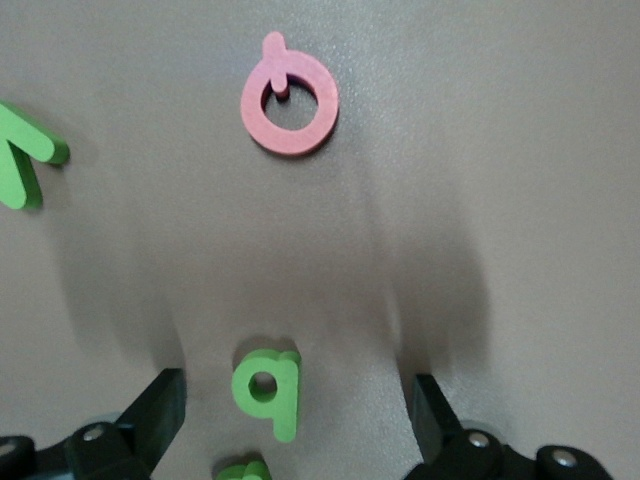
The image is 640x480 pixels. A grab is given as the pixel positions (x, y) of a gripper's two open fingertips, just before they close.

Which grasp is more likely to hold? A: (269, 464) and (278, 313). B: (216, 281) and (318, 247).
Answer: A

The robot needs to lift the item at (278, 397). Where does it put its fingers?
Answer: [[208, 388], [329, 394]]

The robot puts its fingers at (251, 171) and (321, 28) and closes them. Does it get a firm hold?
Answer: Yes

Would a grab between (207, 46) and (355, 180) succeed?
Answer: Yes

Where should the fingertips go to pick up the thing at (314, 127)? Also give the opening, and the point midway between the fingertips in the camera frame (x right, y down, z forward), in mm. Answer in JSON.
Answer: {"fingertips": [[224, 149], [360, 59]], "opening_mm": 56, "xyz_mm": [-11, -48, 133]}

